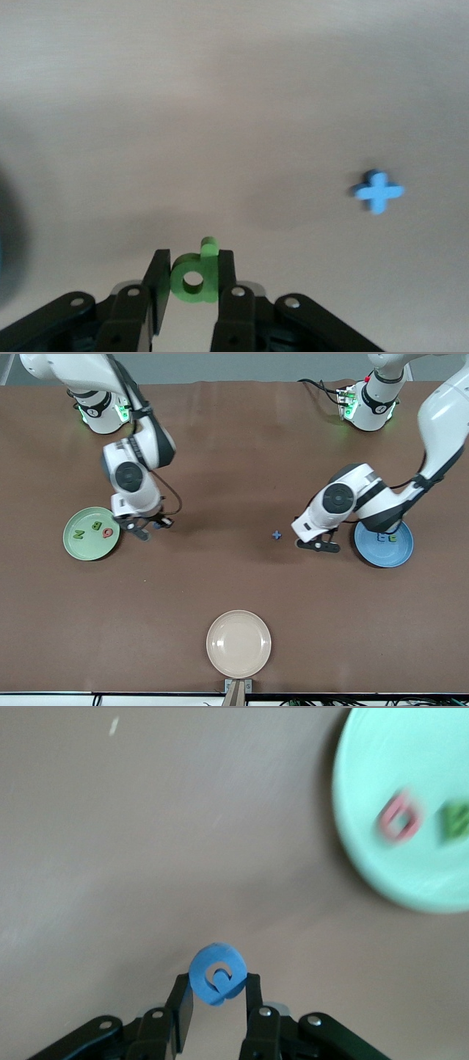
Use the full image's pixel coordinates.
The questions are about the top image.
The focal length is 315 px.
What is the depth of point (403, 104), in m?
0.196
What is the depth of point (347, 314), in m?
0.248
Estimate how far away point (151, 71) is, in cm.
19.4
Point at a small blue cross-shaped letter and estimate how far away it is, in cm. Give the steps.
Location: (377, 192)
Endpoints: (365, 203), (388, 178)
Apparent span = √((388 − 365)² + (203 − 178)²) = 34 px
Real span ≈ 2.3 cm
Depth = focal length × real span ÷ apparent span = 315 × 2.3 ÷ 34 = 21.3 cm
